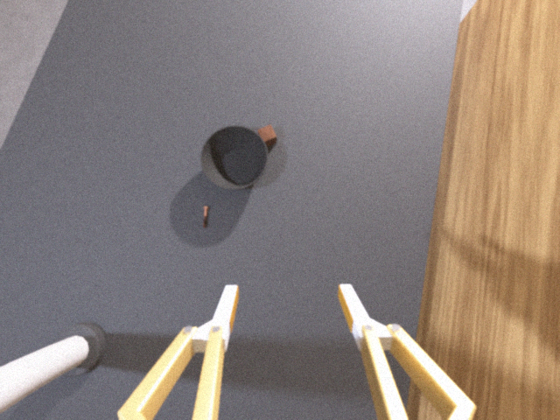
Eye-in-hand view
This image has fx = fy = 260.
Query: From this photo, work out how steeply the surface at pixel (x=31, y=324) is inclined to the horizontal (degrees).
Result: 0 degrees
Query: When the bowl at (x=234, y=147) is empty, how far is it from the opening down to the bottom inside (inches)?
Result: 2.1 inches
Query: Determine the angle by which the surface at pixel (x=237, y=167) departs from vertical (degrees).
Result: 90 degrees
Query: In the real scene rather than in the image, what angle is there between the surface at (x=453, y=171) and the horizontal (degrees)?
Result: 90 degrees
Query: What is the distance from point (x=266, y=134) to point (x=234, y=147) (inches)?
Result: 3.0 inches
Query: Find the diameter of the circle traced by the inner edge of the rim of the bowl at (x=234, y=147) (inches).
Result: 5.0 inches
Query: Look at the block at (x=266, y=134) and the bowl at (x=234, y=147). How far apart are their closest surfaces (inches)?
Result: 0.3 inches
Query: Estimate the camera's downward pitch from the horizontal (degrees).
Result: 80 degrees
